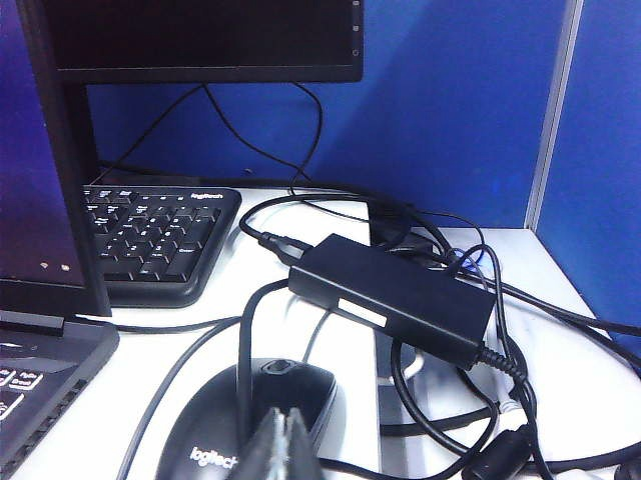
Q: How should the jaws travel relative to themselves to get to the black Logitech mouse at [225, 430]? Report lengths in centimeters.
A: left: 3 cm, down: 8 cm, forward: 5 cm
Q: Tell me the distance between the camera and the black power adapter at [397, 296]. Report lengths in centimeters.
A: 30 cm
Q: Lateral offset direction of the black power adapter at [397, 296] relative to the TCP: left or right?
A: right
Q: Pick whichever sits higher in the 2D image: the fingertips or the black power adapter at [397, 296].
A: the black power adapter at [397, 296]
